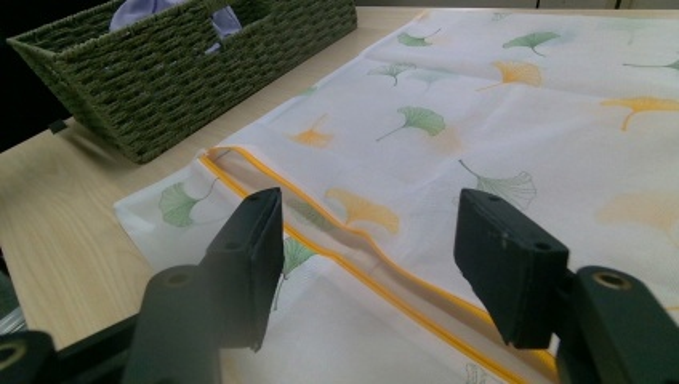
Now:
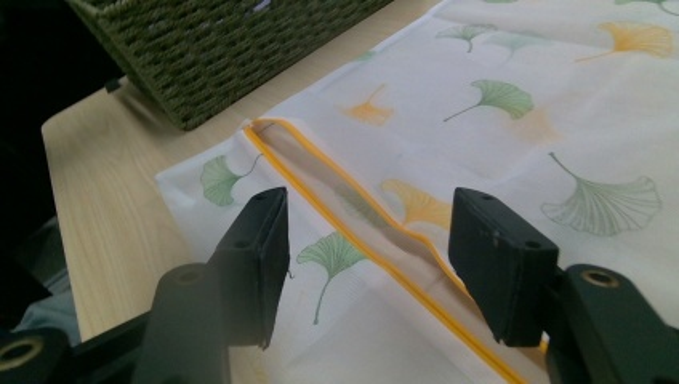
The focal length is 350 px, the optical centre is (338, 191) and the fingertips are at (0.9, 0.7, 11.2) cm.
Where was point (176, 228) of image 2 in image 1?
[137, 250]
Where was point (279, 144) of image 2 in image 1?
[233, 169]
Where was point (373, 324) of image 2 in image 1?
[325, 304]
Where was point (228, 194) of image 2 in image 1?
[187, 216]
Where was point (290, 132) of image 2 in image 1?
[245, 156]
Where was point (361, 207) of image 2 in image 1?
[310, 215]
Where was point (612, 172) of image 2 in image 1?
[503, 170]
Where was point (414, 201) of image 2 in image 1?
[354, 204]
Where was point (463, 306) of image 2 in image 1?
[404, 287]
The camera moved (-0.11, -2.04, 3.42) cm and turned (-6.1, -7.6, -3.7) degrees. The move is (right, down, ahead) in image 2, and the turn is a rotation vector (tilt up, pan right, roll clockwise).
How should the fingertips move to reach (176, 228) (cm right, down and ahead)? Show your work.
Match in image 1: (137, 250)
Lens distortion: small
With the camera's turn undone = (137, 250) rotated by (6.1, 7.6, 3.7) degrees = (194, 199)
Shift in y = 199 − 228 = -29 px
Pixels from centre = 199 − 191 = 8 px
Depth = (focal length × move down − pixels from centre × move ahead) / shift = (350 × (-2.04) − 8 × 3.42) / (-29) = (-714 − 27.36) / (-29) = -741.36 / (-29) = 25.6 cm
Right of the camera = (x − centre x) × depth / focal length = (176 − 338) × 25.6 / 350 = -11.8 cm
Down from the camera = (y − centre y) × depth / focal length = (228 − 191) × 25.6 / 350 = 2.7 cm
Offset = (right, down, depth) − fingertips = (-11.8, 2.7, 25.6) − (0.9, 0.7, 11.2) = (-12.7, 2.0, 14.4) cm
Between the fingers? no
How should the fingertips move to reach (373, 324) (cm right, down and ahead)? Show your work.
Match in image 1: (325, 304)
Lens distortion: small
With the camera's turn undone = (325, 304) rotated by (6.1, 7.6, 3.7) degrees = (365, 265)
Shift in y = 265 − 324 = -59 px
Pixels from centre = 265 − 191 = 74 px
Depth = (focal length × move down − pixels from centre × move ahead) / shift = (350 × (-2.04) − 74 × 3.42) / (-59) = (-714 − 253.08) / (-59) = -967.08 / (-59) = 16.4 cm
Right of the camera = (x − centre x) × depth / focal length = (373 − 338) × 16.4 / 350 = 1.6 cm
Down from the camera = (y − centre y) × depth / focal length = (324 − 191) × 16.4 / 350 = 6.2 cm
Offset = (right, down, depth) − fingertips = (1.6, 6.2, 16.4) − (0.9, 0.7, 11.2) = (0.7, 5.5, 5.2) cm
Between the fingers? no
